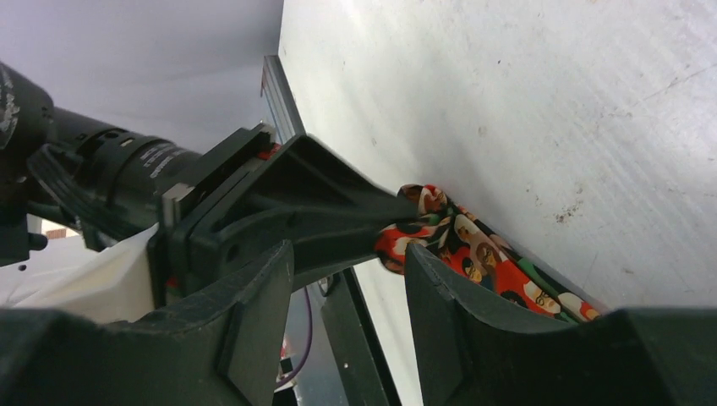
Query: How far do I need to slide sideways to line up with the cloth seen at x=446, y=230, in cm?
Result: right: 5.6 centimeters
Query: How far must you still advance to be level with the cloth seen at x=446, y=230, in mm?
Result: 42 millimeters
